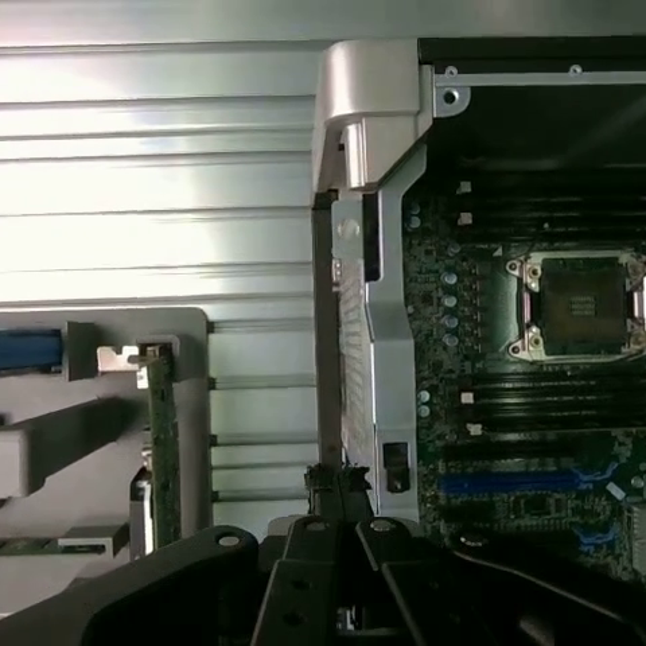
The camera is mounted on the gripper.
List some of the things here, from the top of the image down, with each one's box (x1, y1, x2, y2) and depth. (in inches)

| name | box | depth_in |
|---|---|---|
| green RAM module | [145, 346, 180, 549] | 11.9 |
| blue plastic connector | [440, 463, 616, 495] | 13.7 |
| blue plastic connector | [573, 526, 619, 548] | 13.7 |

